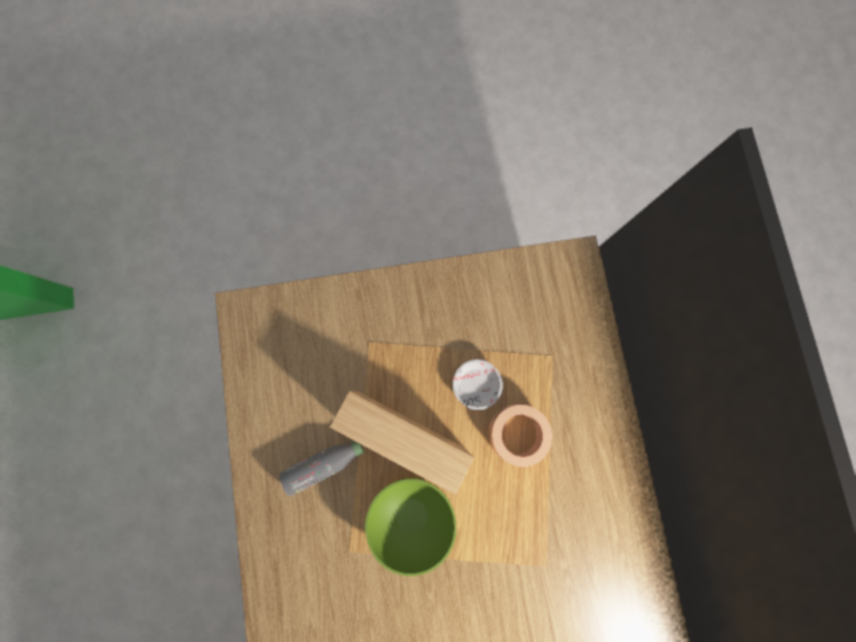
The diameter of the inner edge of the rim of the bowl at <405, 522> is 147 mm.
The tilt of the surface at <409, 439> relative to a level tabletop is 0°.
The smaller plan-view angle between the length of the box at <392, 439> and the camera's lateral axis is 27°.
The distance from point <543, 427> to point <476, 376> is 154 mm.
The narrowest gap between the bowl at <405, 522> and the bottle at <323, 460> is 74 mm.
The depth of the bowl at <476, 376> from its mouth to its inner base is 23 mm.
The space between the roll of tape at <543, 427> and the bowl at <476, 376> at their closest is 20 mm.
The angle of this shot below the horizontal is 81°.
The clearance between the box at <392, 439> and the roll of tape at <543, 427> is 46 mm.
